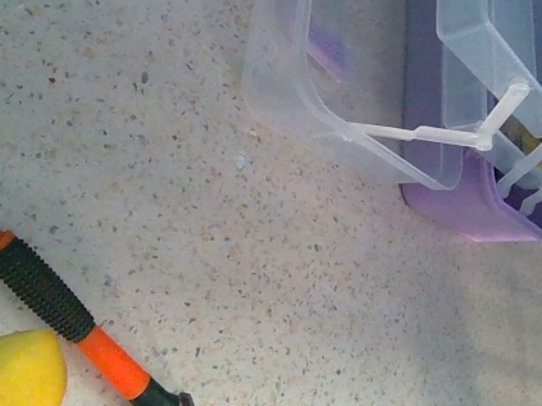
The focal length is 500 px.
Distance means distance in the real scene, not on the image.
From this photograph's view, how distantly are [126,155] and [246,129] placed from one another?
72mm

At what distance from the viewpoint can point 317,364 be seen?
0.929ft

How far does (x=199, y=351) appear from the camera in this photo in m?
0.229

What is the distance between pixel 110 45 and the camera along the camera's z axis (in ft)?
0.700

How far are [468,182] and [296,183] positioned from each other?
0.393 ft

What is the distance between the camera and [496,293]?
1.556 feet

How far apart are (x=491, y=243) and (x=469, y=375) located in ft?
0.443

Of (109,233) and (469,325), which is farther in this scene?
(469,325)

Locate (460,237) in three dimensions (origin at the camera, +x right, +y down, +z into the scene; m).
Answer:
(0.168, 0.031, 0.434)

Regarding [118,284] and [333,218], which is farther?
[333,218]

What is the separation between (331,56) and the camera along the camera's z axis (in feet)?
1.010

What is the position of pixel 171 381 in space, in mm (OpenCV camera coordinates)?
(-42, 75, 217)

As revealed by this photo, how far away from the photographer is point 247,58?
0.263 metres

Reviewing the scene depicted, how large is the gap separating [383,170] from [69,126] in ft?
0.573

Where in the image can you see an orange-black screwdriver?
[67, 319]

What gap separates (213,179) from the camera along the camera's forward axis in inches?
9.66

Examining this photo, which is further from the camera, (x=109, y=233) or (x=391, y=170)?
(x=391, y=170)

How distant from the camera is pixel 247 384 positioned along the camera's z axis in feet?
0.809
